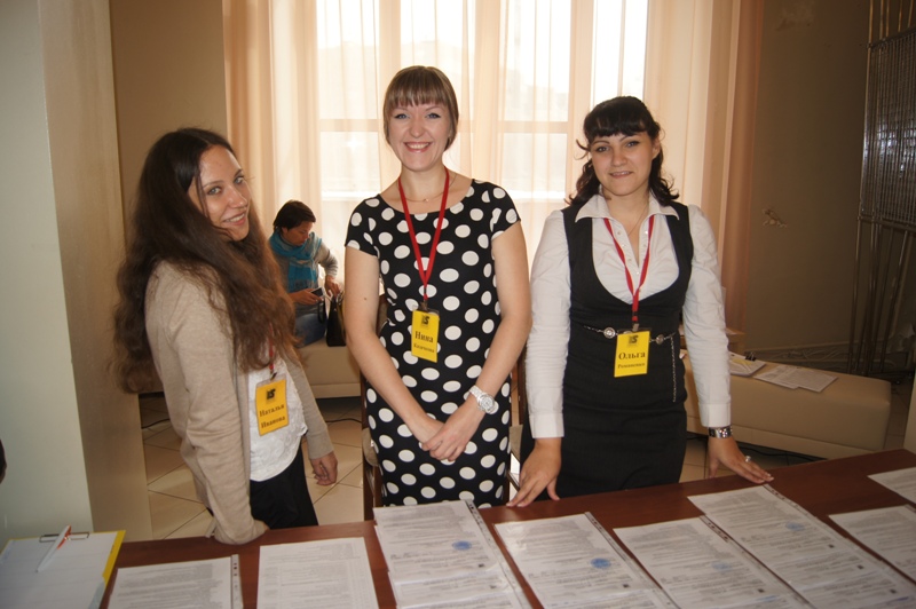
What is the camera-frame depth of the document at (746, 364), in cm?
363.7
